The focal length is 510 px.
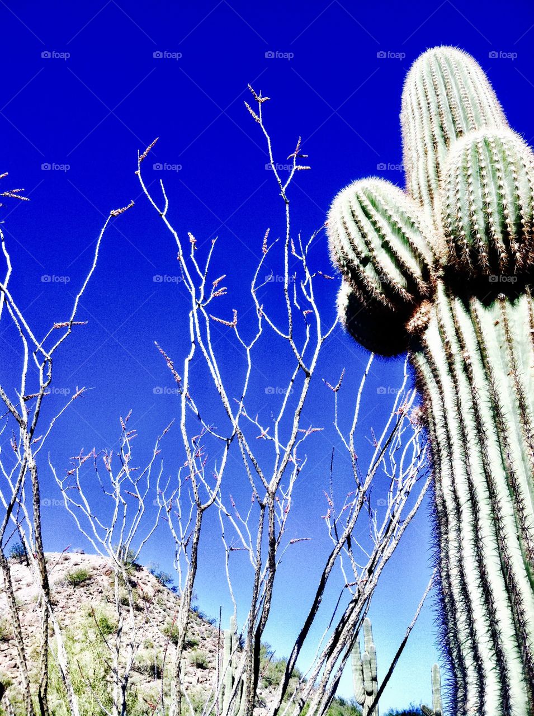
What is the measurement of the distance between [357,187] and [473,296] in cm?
89

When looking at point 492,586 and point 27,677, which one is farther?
point 492,586

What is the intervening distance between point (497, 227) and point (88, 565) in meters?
18.8

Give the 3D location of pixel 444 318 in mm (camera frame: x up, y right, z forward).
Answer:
(189, 848, 2420)

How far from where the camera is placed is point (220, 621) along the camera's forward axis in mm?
2021

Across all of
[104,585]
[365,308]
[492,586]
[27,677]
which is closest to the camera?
[27,677]

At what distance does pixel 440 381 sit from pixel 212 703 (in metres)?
1.79

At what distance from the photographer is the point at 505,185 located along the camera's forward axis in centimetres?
234

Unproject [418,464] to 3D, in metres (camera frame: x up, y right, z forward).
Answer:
(-0.52, 0.74, 2.46)

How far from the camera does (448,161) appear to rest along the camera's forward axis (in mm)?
2537

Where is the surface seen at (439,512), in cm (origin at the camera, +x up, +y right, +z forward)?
(-66, 73, 215)

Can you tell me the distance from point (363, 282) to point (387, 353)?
0.59 meters

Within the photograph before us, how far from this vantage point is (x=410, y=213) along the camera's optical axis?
2646 mm

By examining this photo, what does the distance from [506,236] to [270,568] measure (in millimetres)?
1820

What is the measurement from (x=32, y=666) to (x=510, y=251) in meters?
11.8

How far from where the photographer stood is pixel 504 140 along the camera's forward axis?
243cm

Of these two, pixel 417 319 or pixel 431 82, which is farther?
pixel 431 82

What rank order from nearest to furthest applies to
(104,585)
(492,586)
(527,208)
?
1. (492,586)
2. (527,208)
3. (104,585)

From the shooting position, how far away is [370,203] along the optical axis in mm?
2682

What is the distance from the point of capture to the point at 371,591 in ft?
5.92

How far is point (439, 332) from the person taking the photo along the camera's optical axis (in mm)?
2414

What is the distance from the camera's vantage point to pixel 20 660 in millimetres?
1419

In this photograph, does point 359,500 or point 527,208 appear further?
point 527,208
